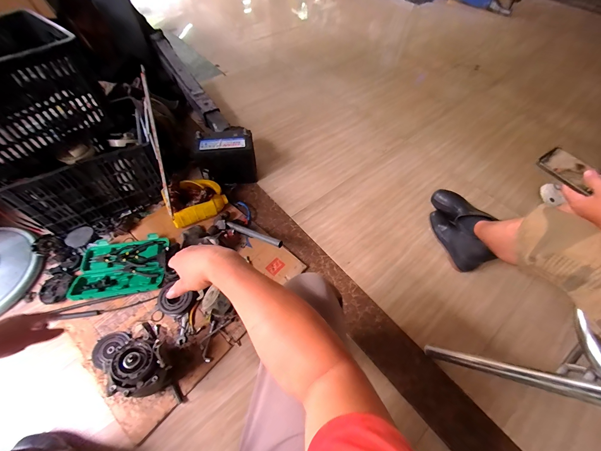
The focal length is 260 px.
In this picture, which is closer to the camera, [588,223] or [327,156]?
[588,223]

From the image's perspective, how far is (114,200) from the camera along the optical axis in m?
1.039

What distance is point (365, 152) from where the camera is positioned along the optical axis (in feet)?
4.511

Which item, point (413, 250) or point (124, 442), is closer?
point (124, 442)

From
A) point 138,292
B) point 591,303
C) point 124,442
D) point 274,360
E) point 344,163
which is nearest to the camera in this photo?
point 274,360

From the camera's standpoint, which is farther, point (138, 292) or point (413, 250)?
point (413, 250)

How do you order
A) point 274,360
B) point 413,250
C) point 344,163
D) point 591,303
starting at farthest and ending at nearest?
1. point 344,163
2. point 413,250
3. point 591,303
4. point 274,360

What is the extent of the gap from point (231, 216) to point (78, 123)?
2.017ft

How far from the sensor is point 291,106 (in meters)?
1.694

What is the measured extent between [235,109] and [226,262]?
4.738 feet

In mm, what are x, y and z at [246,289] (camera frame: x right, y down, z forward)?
(-76, 89, 367)

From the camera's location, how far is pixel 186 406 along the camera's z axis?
0.751 meters

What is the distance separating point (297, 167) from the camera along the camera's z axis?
132.7 centimetres

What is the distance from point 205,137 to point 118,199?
42.6 centimetres

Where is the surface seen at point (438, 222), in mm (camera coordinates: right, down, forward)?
(554, -12, 1055)

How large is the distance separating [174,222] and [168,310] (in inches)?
12.57

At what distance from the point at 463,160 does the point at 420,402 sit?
1.166 m

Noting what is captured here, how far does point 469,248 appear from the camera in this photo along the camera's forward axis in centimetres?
94.3

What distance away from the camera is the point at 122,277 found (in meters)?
0.909

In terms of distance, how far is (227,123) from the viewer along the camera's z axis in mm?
1350

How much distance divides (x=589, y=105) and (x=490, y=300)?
1827mm

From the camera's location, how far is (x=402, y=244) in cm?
107.1

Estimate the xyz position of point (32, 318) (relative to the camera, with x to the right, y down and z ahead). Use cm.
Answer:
(-48.9, 17.0, 47.9)
